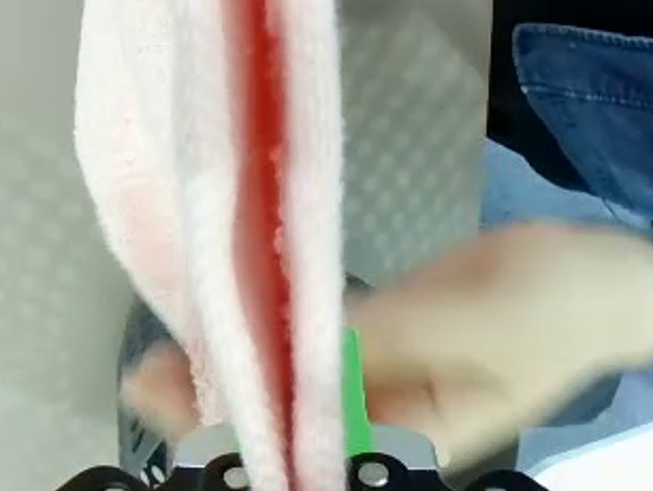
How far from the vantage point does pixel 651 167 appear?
1.566ft

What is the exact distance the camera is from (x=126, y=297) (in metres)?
0.54

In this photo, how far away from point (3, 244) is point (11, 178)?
47 mm

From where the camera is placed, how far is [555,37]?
0.50m

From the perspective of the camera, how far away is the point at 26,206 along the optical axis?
0.49 meters

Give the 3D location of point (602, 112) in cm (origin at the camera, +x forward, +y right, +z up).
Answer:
(49.1, 18.7, 8.7)

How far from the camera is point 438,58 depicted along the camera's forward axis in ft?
1.86

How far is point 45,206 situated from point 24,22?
0.12 m

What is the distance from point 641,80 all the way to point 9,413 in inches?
19.55

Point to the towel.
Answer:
(220, 84)

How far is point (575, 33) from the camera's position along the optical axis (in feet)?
1.59

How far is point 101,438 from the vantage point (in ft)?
1.87

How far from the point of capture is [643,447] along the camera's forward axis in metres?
0.85

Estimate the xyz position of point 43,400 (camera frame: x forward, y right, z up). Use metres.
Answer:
(0.542, -0.209, -0.118)
